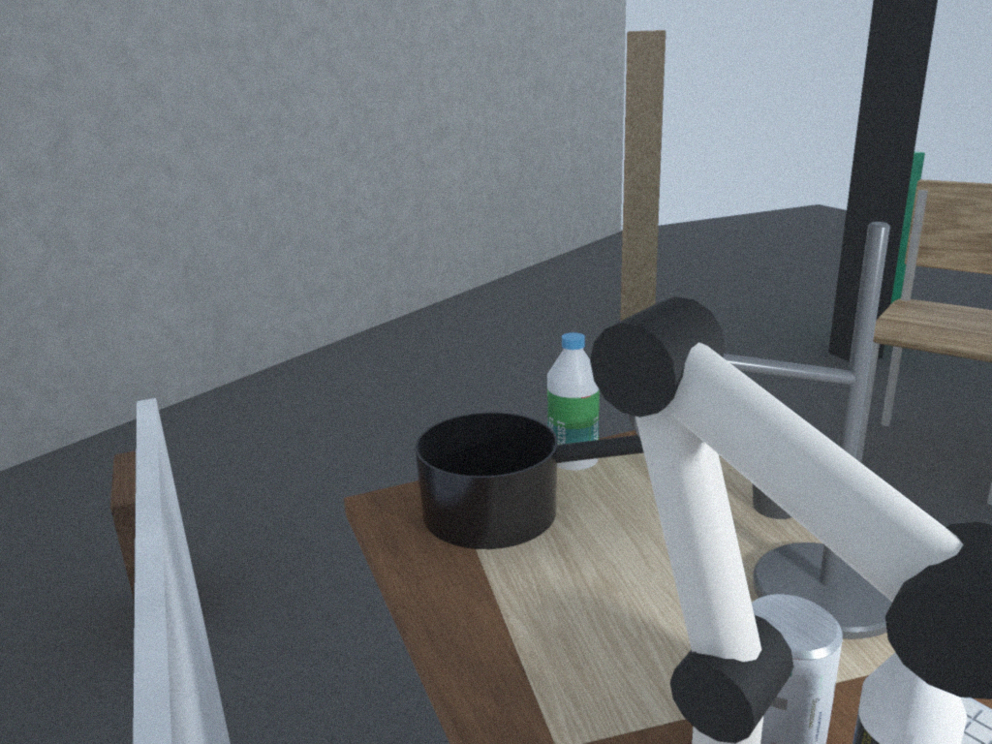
Depth estimate for the pot at (x=502, y=497), please. Round it. That's 88 centimetres.
What depth does the camera see the spot at (x=883, y=650) at? Round it. I'd estimate 74 centimetres.
The bottle at (x=573, y=398) is how far from the camera? Round it. 103 centimetres or so.
Is the spot at (x=504, y=428) further back in the scene than the spot at (x=189, y=166)? No
